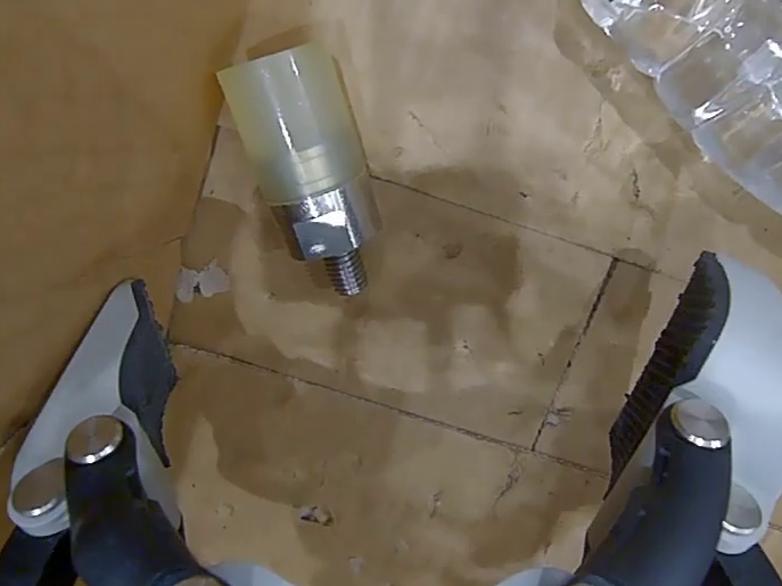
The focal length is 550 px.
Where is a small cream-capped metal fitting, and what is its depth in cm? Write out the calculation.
Pixel: (304, 165)
Edges: (270, 52), (360, 291)
Size in pixels = √((360 − 270)² + (291 − 52)²) = 255 px
Actual size ≈ 5.9 cm
Distance = focal length × actual size ÷ size in pixels = 550 × 5.9 ÷ 255 = 12.7 cm
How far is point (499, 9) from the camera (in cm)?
12.9
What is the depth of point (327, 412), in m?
0.156
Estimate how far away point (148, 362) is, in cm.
10.4
